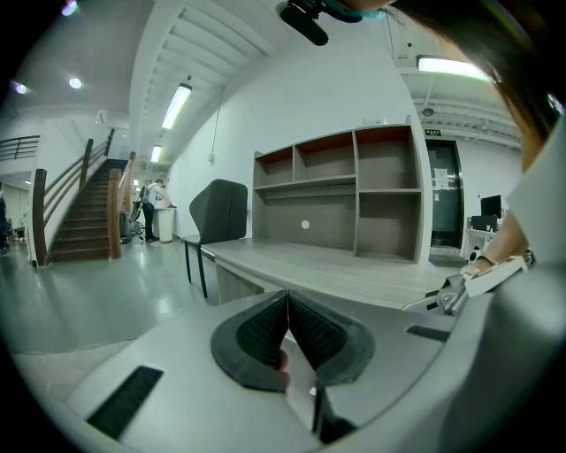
> Along the viewing direction, how far away is the dark chair at pixel (217, 212)? Roughly is fine.
about 776 millimeters
> Along the viewing direction, how far away is pixel (250, 182)? Roughly is fine.
about 1058 millimeters
> Along the viewing direction, how far away is pixel (322, 105)? Roughly is fine.
about 651 millimeters
> Along the viewing direction, how far away is pixel (175, 135)? Roughly is fine.
about 2313 millimeters
> Along the viewing direction, how far away is pixel (258, 127)? Roughly is fine.
about 975 millimeters
> Along the viewing direction, how far away is pixel (295, 136)? Roughly is fine.
about 783 millimeters
> In this image, which is closer: pixel (303, 260) or pixel (185, 171)?
pixel (303, 260)
